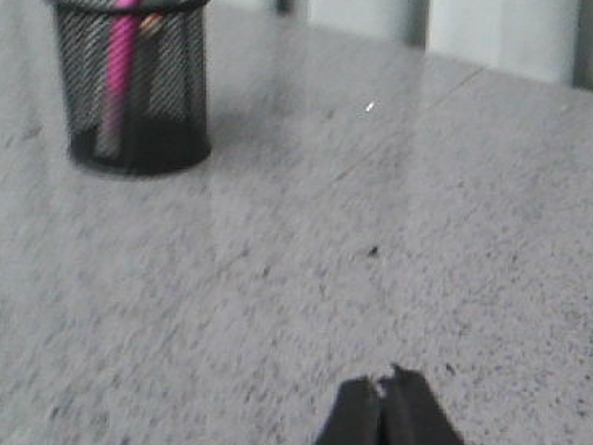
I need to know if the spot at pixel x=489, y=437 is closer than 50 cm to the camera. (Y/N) Y
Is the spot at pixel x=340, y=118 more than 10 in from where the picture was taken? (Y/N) Y
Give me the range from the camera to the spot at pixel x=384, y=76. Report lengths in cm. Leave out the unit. 60.0
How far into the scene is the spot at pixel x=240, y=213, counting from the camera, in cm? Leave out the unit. 42.5
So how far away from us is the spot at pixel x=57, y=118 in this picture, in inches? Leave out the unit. 20.6
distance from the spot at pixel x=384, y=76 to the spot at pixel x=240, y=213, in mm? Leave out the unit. 227
